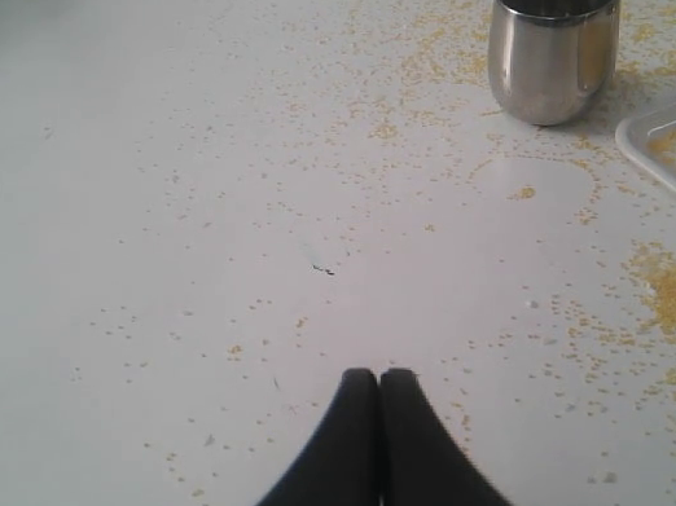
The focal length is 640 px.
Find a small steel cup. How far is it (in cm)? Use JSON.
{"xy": [553, 38], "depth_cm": 34.8}
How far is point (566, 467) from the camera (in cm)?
24.1
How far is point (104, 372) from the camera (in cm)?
29.6
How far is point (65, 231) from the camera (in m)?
0.372
